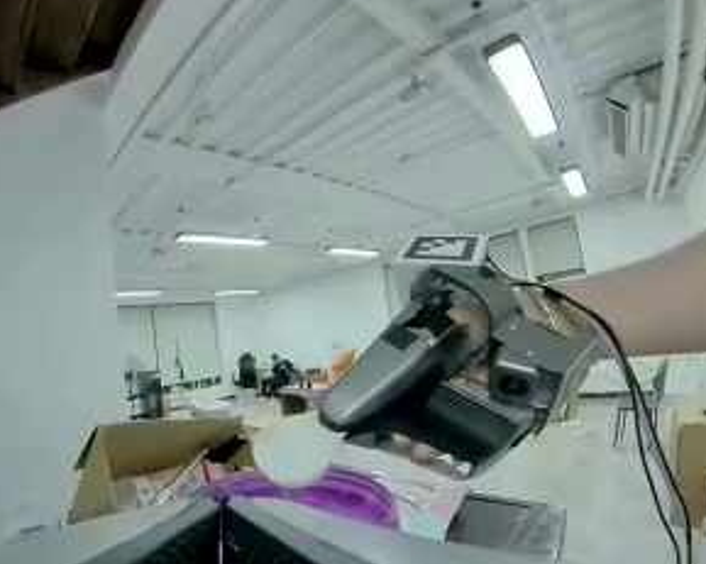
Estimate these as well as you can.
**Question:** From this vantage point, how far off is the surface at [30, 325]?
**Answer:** The range from the camera to the surface at [30, 325] is 3.3 ft.

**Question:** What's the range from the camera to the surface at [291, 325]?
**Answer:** From the look of it, the surface at [291, 325] is 18.0 ft from the camera.

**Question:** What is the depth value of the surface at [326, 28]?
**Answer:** Relative to the camera, the surface at [326, 28] sits at a depth of 5.6 ft.

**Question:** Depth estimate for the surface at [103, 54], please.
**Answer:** Looking through the camera, the surface at [103, 54] is about 4.3 ft away.

